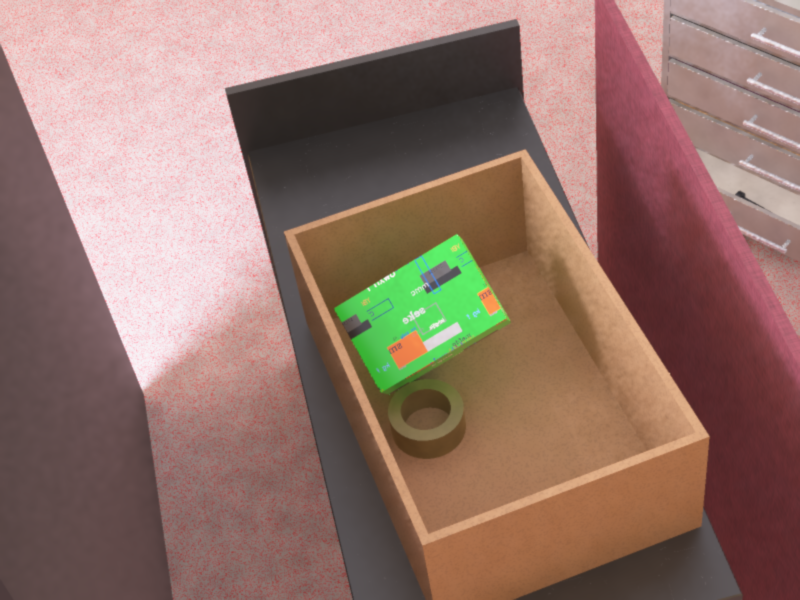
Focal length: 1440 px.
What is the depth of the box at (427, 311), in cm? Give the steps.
Real size ≈ 21.7 cm
Edges: (359, 352), (484, 278)
Size in pixels = √((484 − 359)² + (352 − 278)²) = 145 px
Depth = focal length × real size / size in pixels = 1440 × 21.7 / 145 = 215.5 cm
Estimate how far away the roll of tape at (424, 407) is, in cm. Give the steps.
Real size ≈ 12.1 cm
Edges: (419, 380), (435, 457)
Size in pixels = √((435 − 419)² + (457 − 380)²) = 79 px
Depth = focal length × real size / size in pixels = 1440 × 12.1 / 79 = 220.6 cm
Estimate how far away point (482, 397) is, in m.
2.223
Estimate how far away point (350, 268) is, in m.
2.289
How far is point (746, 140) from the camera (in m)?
3.102
